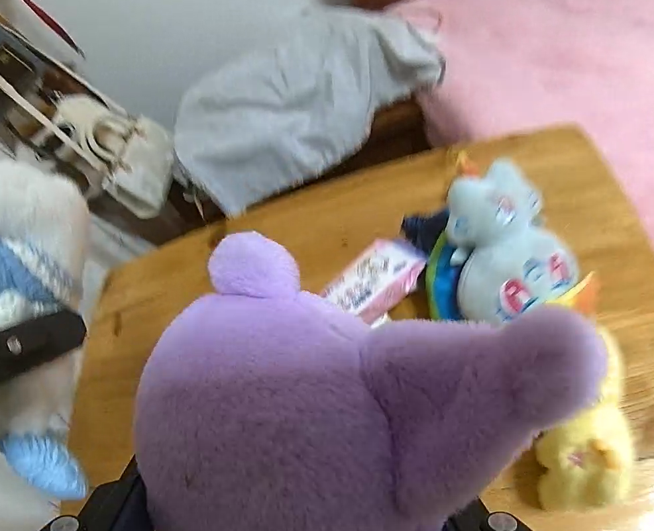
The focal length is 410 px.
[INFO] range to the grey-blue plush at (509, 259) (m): 0.233
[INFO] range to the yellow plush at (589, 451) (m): 0.164
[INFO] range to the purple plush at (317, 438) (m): 0.072
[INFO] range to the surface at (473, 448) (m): 0.061
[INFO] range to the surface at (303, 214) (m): 0.433
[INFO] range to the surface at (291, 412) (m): 0.074
